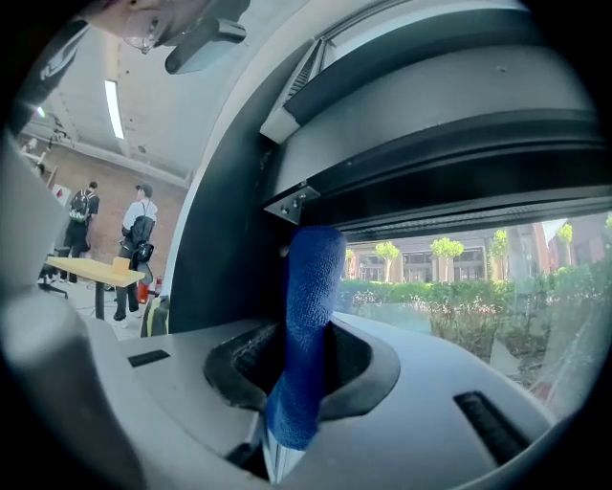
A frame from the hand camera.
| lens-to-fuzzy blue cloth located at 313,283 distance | 8.7 cm |
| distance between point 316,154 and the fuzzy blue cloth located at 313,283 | 7.8 cm |
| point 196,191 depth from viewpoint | 9.0 cm |
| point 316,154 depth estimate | 7.7 cm |
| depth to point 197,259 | 8.8 cm |
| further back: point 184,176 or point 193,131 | Point 184,176 |
